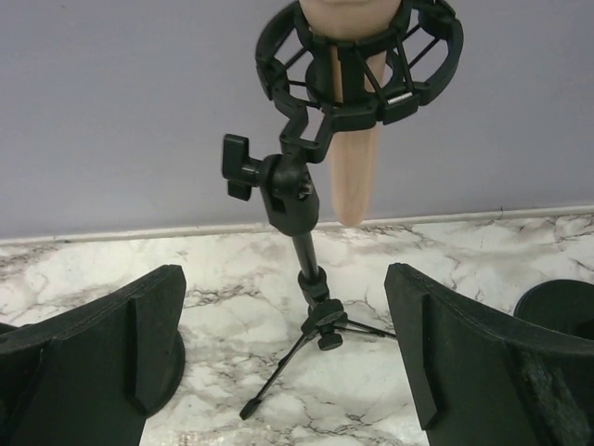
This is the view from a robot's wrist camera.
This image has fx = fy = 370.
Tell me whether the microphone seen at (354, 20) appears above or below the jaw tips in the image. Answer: above
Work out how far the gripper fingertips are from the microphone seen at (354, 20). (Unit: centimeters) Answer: 10.5cm
